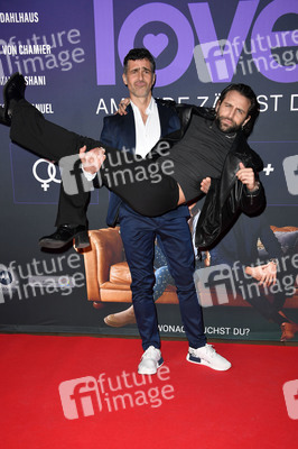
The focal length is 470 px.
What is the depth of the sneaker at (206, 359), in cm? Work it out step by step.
Opposite edges: (188, 350), (231, 364)
Physical size across the view ~ 27.5 cm
Size in the image = sqrt((231 - 188)**2 + (364 - 350)**2) = 45 px
Distance from the camera = focal length * physical size / size in the image = 470 * 27.5 / 45 = 287.2 cm
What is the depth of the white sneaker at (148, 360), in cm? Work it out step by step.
Opposite edges: (150, 346), (150, 375)
Physical size across the view ~ 17.4 cm
Size in the image = 375 - 346 = 29 px
Distance from the camera = focal length * physical size / size in the image = 470 * 17.4 / 29 = 282.0 cm
